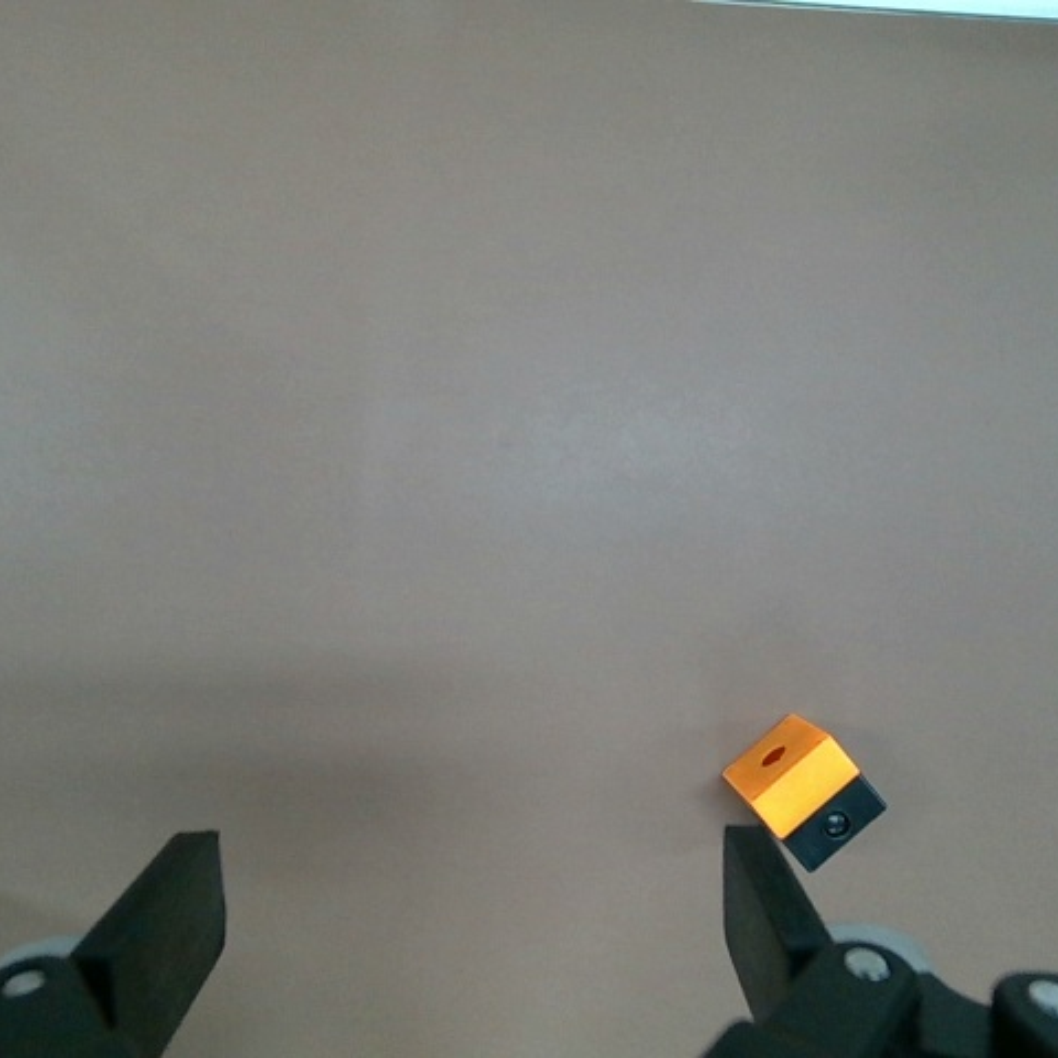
The width across the orange block works out to 7.2 centimetres.
From the look of it, the orange block is 57.4 centimetres from the camera.
